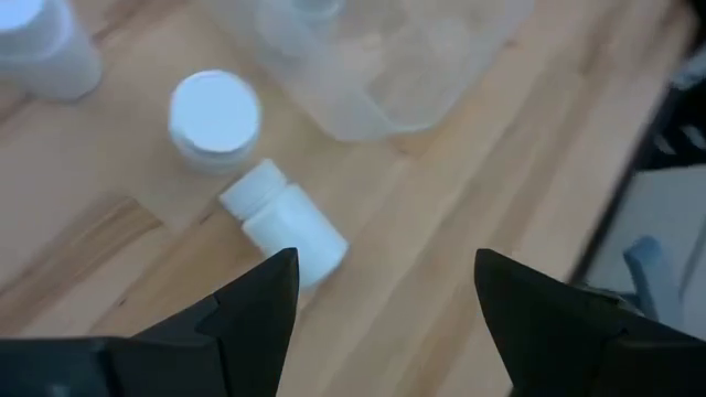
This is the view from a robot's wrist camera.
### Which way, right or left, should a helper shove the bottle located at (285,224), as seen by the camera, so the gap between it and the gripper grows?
left

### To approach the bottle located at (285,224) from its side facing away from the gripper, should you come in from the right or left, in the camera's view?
left

